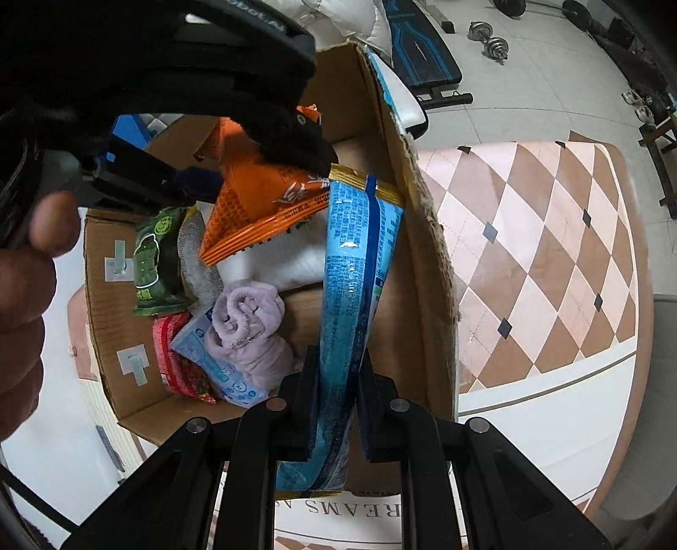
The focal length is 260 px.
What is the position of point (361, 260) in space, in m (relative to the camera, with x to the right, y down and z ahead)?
(0.008, -0.009, 0.085)

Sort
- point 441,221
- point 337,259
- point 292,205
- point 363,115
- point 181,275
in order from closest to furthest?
point 337,259 → point 292,205 → point 363,115 → point 441,221 → point 181,275

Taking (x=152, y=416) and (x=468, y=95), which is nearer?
(x=152, y=416)

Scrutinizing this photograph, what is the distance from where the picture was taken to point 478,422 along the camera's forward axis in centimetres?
6.2

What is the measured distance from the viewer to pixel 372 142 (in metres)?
0.199

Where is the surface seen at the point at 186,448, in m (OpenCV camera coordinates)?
(-0.039, 0.042, 0.050)

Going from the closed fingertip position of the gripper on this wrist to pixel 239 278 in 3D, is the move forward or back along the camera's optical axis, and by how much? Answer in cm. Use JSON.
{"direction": "forward", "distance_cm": 5.0}

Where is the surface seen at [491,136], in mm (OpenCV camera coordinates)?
(620, -602, 777)

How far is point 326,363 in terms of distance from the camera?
92mm

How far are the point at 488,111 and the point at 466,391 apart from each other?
113.2 centimetres

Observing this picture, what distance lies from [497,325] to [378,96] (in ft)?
0.640

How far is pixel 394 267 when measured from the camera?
20.4 centimetres

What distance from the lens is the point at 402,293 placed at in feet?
0.666

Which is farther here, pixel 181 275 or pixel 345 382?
pixel 181 275

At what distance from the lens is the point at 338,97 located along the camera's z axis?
0.147 m

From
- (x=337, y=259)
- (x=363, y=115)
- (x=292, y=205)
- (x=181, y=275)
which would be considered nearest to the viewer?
(x=337, y=259)

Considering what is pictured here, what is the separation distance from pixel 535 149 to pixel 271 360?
0.302 metres

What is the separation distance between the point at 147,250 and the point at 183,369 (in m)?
0.133

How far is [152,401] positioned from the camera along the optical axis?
0.818ft

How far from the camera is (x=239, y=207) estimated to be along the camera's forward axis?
102mm

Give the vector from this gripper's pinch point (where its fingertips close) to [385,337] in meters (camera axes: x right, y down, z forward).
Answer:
(0.039, 0.005, 0.079)

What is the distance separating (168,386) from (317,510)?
24.3 centimetres

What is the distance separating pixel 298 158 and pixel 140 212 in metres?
0.098

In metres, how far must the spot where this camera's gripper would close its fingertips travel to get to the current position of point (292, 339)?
0.111

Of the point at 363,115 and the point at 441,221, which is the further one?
the point at 441,221

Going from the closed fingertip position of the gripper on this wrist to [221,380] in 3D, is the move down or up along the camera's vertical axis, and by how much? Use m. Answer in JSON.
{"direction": "down", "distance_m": 0.044}

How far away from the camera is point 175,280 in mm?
242
